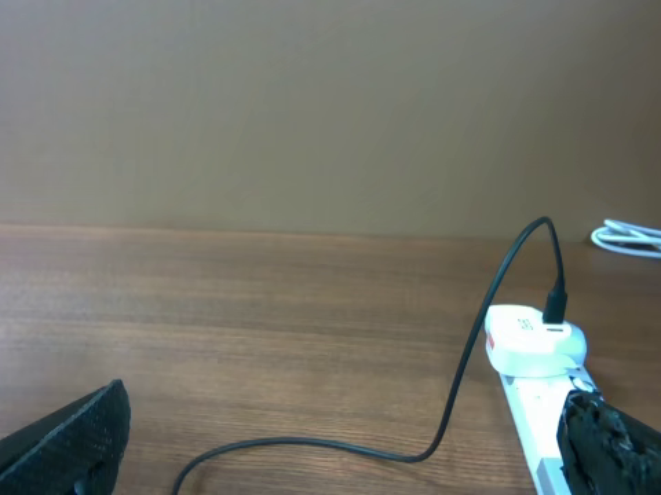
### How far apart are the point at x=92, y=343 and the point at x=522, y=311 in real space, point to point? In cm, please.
38.3

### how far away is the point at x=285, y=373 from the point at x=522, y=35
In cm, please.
46.5

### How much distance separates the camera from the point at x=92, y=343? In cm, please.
41.9

